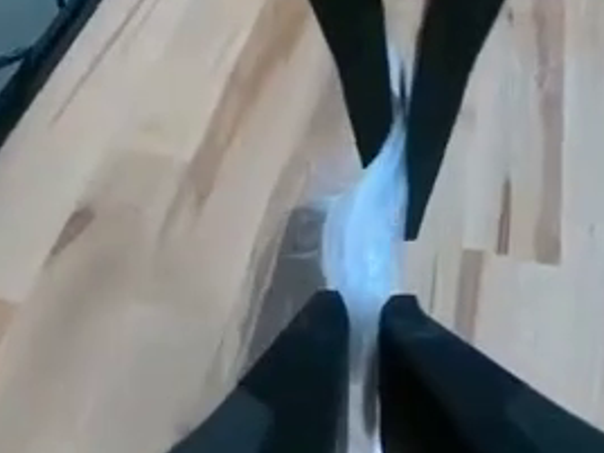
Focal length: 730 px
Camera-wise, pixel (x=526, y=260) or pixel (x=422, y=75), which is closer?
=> pixel (x=422, y=75)
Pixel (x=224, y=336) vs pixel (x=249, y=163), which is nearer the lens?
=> pixel (x=224, y=336)
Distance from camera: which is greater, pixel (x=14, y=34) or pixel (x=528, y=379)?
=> pixel (x=14, y=34)
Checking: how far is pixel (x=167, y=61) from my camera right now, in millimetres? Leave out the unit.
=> 404
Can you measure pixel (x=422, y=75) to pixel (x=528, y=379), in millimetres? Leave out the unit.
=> 168
